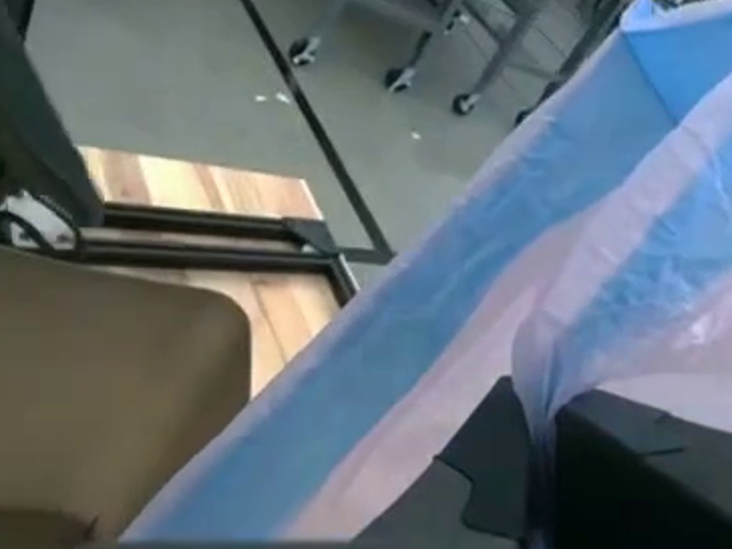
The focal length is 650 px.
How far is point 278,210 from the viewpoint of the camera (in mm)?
872

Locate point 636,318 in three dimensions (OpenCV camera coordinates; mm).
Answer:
(44, 7, 101)

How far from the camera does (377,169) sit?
2.735 metres

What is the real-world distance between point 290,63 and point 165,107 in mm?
849

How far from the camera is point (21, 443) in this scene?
0.450 metres

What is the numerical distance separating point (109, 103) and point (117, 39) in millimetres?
414

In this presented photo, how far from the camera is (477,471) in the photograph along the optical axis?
0.070 metres

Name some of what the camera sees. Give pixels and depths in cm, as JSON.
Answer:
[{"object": "blue strip", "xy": [399, 338], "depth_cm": 12.4}]

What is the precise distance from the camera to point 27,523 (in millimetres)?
477

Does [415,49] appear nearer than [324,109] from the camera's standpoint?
No

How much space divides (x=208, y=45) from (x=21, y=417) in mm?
2583

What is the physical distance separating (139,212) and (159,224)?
0.023m

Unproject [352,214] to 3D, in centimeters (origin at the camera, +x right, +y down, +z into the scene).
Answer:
(-3.8, -22.2, 244.6)

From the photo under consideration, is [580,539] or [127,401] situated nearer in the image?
[580,539]

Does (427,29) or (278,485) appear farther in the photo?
(427,29)

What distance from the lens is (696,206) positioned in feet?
0.335

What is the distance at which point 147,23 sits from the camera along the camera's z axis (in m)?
2.663

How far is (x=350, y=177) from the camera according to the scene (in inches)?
102.25
